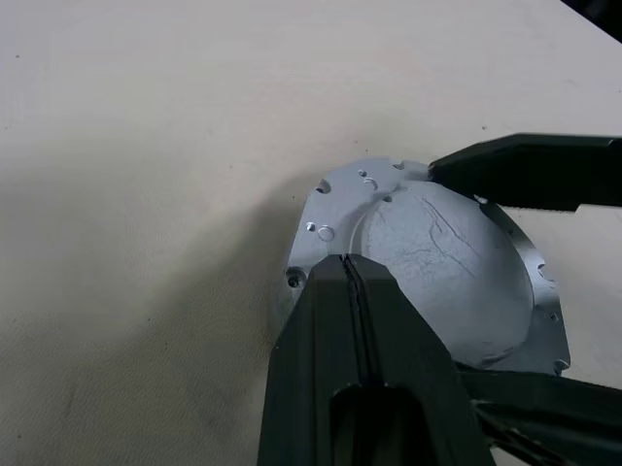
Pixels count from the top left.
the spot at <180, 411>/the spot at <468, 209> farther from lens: the spot at <468, 209>
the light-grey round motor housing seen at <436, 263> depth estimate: 11.5 centimetres
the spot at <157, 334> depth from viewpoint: 11.7 centimetres
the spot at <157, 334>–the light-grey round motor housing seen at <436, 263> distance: 8.6 centimetres
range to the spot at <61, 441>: 9.6 centimetres
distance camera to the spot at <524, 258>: 12.6 centimetres
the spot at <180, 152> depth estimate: 15.5 centimetres
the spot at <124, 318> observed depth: 11.6 centimetres
